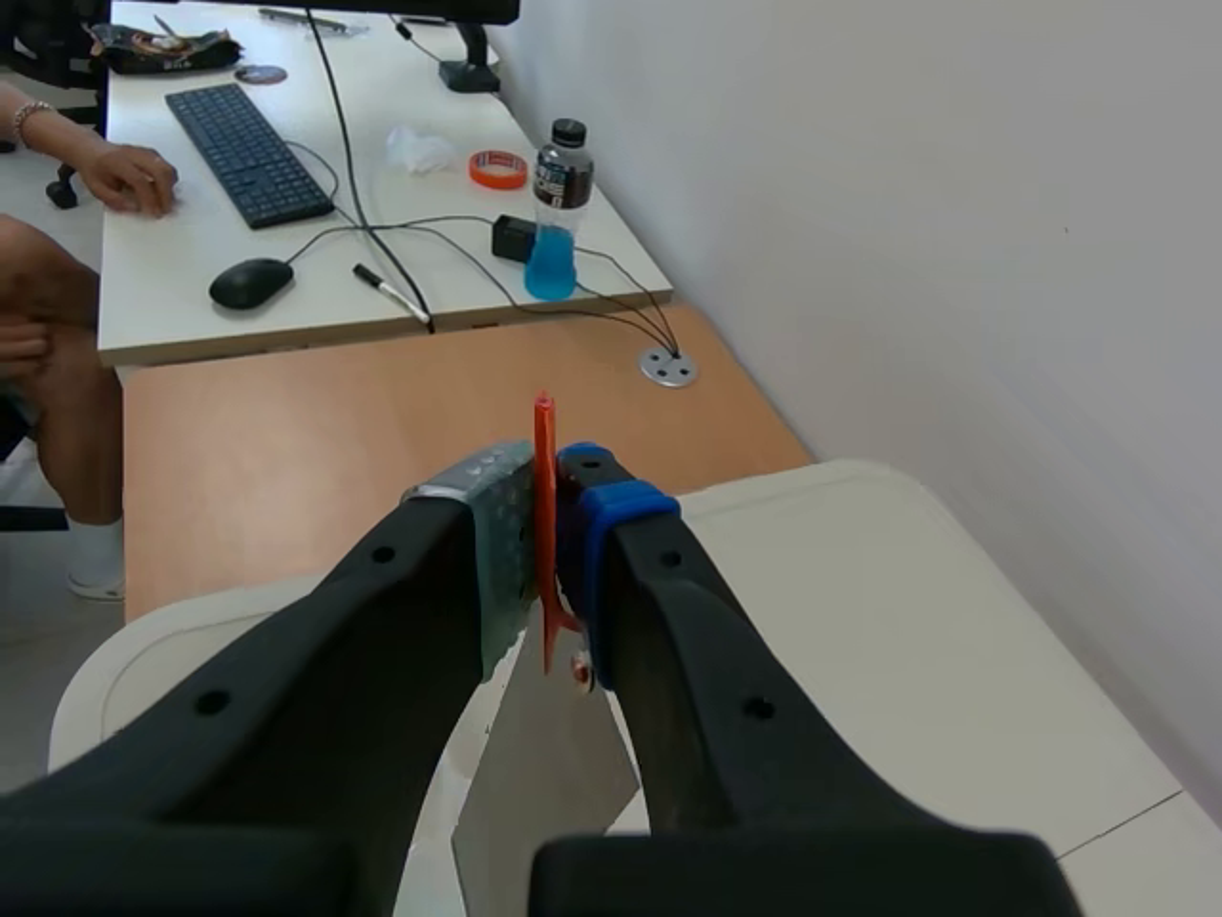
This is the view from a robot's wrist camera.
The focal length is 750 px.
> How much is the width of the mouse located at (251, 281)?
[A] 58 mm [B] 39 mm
A
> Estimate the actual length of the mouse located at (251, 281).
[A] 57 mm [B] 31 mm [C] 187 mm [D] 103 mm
D
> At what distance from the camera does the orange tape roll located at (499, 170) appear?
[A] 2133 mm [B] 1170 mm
B
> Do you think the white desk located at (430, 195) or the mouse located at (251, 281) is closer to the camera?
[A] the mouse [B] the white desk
A
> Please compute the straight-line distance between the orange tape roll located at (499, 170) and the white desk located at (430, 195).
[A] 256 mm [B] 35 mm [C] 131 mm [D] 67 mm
C
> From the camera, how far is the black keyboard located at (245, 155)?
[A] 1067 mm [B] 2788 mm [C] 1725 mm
A
